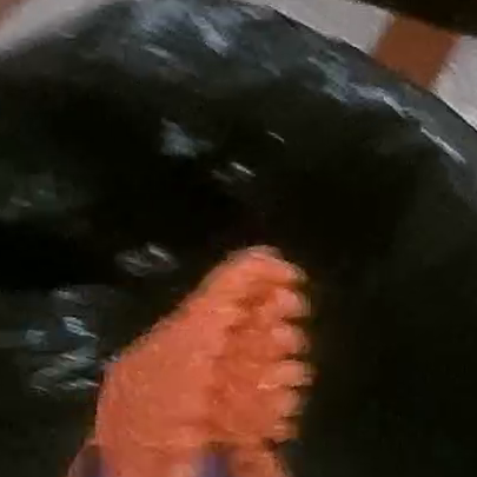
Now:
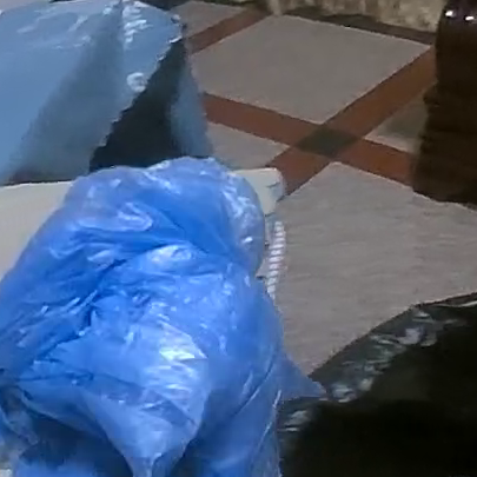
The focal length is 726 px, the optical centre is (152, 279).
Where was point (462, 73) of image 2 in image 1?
out of view
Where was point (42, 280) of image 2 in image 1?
moved
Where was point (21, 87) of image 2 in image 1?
out of view
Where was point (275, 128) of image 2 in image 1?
out of view
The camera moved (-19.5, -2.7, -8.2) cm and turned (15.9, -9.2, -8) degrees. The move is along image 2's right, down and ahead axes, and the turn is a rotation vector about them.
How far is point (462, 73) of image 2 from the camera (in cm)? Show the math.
Same point in image 1: out of view, so can't triangulate
Depth by eye ≈ 119.0 cm
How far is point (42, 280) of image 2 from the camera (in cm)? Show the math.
Same point in image 1: it moved, so can't triangulate
Depth by eye ≈ 13.2 cm
